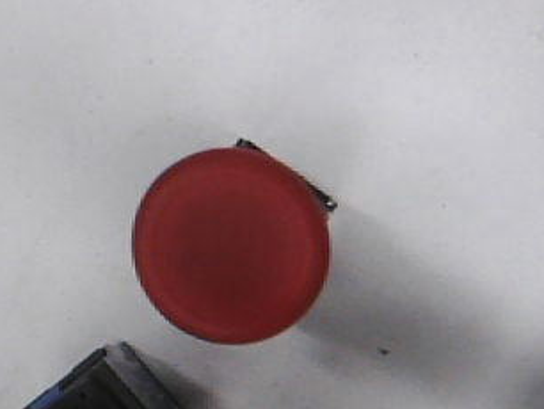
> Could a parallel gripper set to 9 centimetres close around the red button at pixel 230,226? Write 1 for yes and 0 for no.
1
